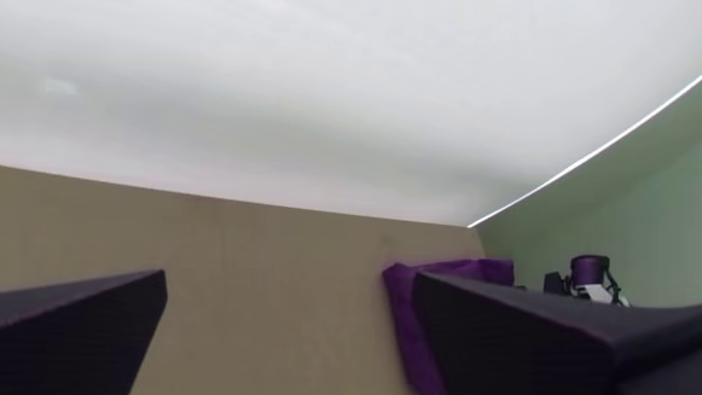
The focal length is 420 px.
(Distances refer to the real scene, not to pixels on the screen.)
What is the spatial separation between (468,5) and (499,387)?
0.40 meters

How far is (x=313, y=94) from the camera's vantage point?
1.498 feet

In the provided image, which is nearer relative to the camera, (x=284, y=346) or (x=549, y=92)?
(x=284, y=346)

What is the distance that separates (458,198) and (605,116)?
1.237ft

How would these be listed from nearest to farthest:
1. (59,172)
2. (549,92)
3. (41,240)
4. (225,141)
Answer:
(41,240) < (59,172) < (225,141) < (549,92)

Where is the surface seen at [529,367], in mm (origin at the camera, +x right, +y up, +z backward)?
(32, -30, -65)

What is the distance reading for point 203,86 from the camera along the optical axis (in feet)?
1.28

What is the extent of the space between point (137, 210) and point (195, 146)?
10.7 cm

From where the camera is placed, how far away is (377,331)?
22.46 inches

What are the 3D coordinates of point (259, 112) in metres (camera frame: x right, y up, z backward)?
(-0.102, 0.095, -0.455)

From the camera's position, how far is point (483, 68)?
19.57 inches

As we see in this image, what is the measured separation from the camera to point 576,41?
488 millimetres

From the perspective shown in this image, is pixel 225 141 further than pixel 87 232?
Yes

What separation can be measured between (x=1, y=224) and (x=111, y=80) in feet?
0.60

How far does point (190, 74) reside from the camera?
367mm

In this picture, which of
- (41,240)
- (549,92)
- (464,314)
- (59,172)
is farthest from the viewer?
(549,92)

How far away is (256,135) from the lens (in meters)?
0.49

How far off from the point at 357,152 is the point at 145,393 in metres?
0.42

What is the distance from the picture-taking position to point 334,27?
371 mm

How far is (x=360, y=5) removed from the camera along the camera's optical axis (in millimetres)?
355

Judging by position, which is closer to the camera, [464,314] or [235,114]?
[464,314]

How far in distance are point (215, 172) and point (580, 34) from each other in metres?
0.54

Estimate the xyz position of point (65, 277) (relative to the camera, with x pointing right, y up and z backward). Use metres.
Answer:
(-0.268, -0.081, -0.326)
